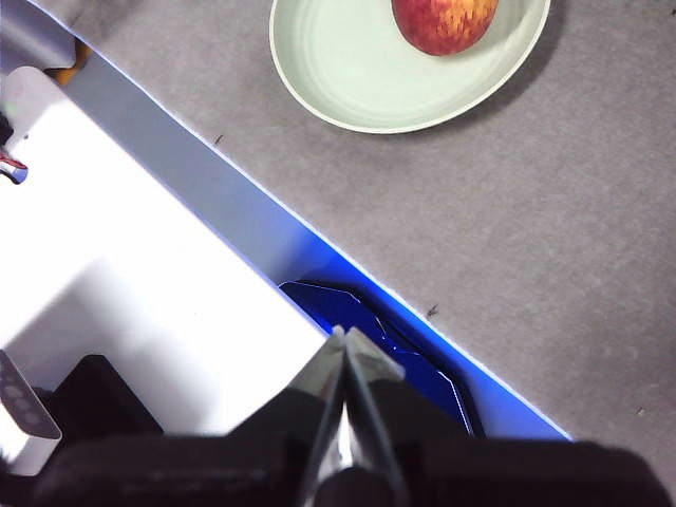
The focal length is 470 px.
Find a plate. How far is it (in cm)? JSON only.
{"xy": [359, 63], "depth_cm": 36.5}
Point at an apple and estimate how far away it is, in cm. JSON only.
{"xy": [444, 21], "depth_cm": 29.7}
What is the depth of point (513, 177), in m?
0.315
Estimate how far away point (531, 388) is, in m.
0.286
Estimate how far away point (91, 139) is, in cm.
42.7
